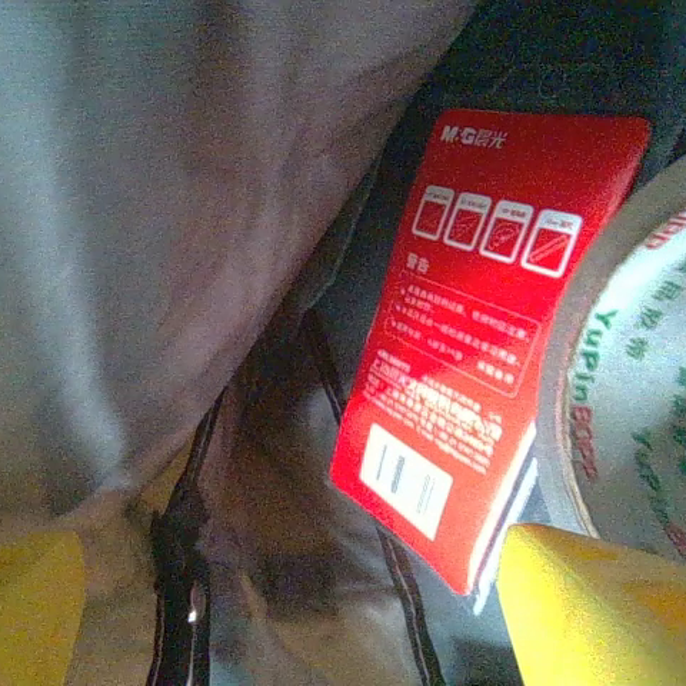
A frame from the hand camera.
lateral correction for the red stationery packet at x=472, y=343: right
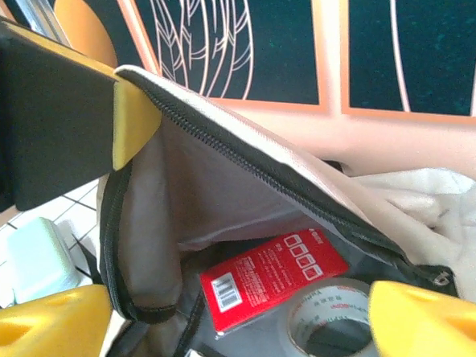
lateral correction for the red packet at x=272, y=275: right
